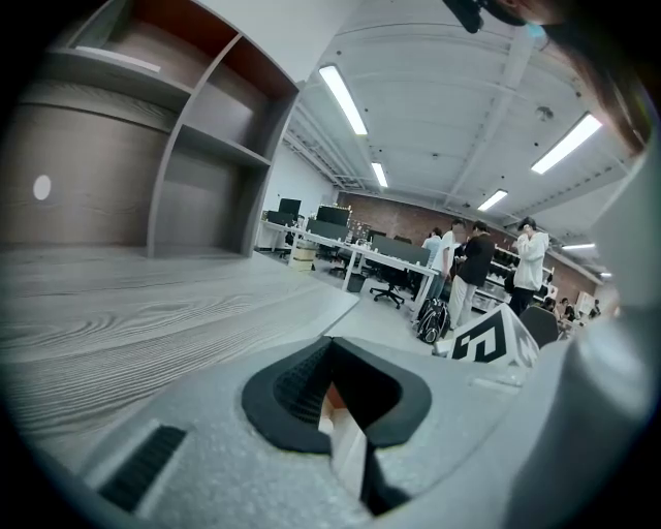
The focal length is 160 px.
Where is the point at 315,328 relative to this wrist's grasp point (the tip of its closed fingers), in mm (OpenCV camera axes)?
(-30, 38, 90)

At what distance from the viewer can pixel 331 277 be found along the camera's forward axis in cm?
325.7

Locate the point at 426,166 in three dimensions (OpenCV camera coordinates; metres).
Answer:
(2.105, -2.095, 2.865)

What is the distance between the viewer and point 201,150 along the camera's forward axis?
0.286m

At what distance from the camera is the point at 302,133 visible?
9.603 feet

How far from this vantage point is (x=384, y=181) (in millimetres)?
3625

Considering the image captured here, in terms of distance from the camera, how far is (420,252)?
194.4 centimetres

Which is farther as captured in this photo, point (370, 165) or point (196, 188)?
point (370, 165)

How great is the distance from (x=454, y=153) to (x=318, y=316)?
11.502ft

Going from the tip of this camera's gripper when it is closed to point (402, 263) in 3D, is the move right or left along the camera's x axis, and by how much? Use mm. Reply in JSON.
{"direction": "right", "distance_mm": 966}

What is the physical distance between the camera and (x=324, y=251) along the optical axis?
515.1cm

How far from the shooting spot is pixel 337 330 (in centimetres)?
148.0

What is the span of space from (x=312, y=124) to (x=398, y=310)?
11.882 ft

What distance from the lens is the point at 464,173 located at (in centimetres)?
218.6

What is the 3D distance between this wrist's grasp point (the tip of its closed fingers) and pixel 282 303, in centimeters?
15.6

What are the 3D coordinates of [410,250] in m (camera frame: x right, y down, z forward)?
(1.087, -0.138, 2.015)

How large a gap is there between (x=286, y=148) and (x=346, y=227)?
272.7 cm

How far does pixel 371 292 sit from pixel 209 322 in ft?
9.743

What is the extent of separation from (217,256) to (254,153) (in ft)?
0.922

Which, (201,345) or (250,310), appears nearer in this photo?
(201,345)

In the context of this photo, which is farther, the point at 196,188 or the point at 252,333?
the point at 196,188

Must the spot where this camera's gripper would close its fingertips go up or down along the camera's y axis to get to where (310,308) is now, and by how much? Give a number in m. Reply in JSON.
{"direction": "down", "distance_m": 0.025}

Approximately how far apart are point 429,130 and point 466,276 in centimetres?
234.1

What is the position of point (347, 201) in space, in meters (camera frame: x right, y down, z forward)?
(0.513, -1.899, 4.854)

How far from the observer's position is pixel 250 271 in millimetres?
327

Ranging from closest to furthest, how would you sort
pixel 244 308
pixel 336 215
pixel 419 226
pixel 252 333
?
1. pixel 252 333
2. pixel 244 308
3. pixel 336 215
4. pixel 419 226

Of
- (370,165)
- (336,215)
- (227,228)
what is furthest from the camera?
(370,165)
